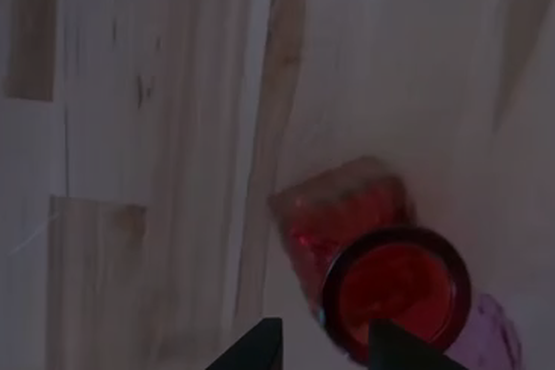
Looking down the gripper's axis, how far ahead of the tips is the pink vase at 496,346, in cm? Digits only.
11.3
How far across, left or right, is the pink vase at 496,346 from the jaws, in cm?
9.2 to the right
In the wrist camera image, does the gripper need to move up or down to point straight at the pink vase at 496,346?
down
